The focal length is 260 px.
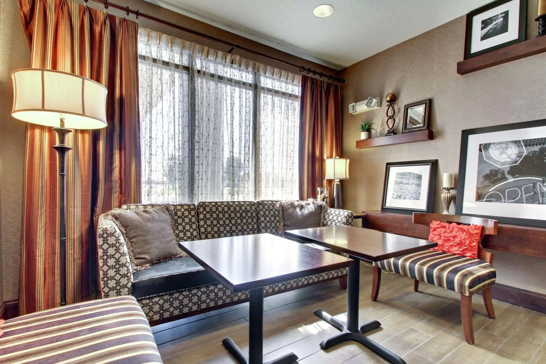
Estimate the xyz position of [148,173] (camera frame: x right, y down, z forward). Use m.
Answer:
(-1.15, -0.08, 2.41)

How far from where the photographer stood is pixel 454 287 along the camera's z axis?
5.57ft

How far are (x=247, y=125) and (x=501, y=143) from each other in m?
2.44

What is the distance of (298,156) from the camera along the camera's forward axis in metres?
3.45

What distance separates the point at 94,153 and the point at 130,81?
697 millimetres

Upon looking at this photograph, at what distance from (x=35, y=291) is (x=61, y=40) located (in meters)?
1.87

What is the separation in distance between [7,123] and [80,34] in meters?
0.87

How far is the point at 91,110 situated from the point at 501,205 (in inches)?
127

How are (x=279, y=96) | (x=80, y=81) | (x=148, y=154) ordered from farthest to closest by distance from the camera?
(x=279, y=96) > (x=148, y=154) > (x=80, y=81)

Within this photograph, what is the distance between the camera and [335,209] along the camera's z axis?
295 centimetres

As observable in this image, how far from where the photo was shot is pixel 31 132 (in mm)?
1877

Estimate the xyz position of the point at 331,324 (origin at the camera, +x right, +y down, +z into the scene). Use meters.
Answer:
(0.42, 1.01, 1.85)

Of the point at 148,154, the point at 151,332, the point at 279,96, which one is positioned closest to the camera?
the point at 151,332

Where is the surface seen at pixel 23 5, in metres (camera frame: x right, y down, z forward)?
(-1.82, -1.29, 1.90)

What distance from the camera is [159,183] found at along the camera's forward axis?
8.11 ft

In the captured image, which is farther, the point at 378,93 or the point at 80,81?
the point at 378,93

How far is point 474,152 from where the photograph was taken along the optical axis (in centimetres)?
248

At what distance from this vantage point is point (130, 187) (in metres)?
2.27

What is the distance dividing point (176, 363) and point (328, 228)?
1.39 m

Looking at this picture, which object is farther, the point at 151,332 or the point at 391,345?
the point at 391,345

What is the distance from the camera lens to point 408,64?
309cm

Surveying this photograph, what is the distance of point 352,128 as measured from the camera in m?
3.76
